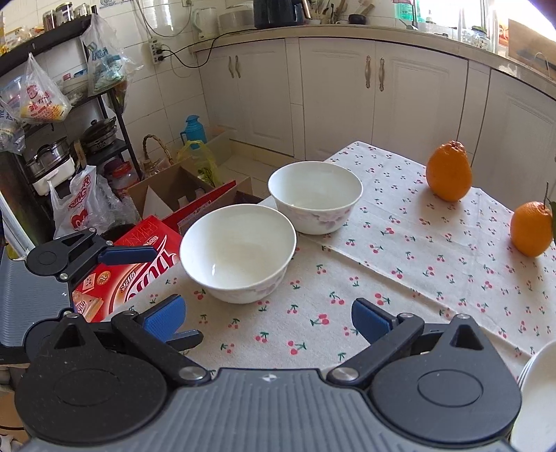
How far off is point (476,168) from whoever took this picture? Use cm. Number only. 73.3
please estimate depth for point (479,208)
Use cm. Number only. 31.5
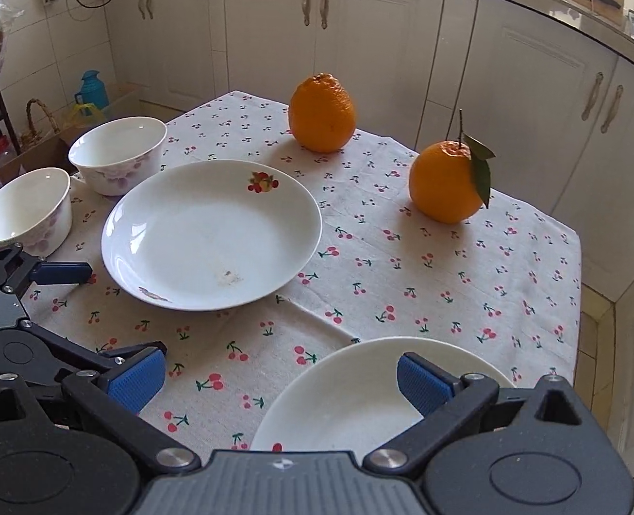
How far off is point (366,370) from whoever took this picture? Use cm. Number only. 21.4
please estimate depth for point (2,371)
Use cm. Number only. 11.7
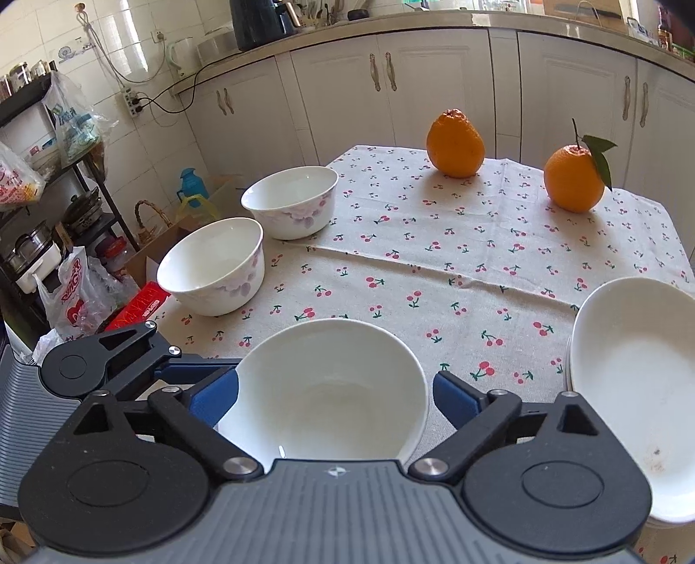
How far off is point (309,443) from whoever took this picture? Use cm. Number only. 15.2
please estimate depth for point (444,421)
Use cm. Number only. 17.8
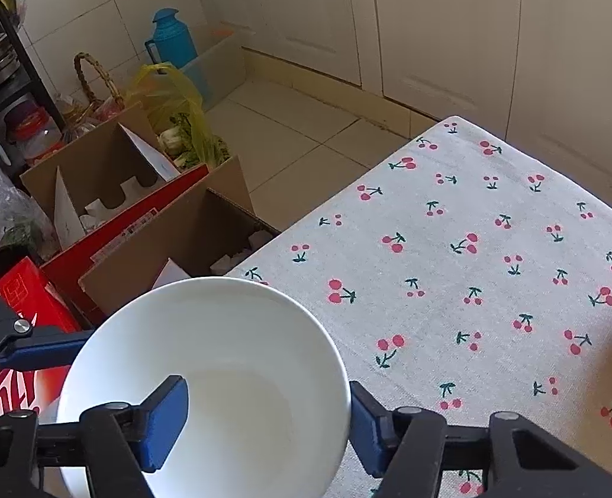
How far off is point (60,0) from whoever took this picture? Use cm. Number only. 113.1
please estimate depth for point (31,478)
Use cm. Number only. 5.6
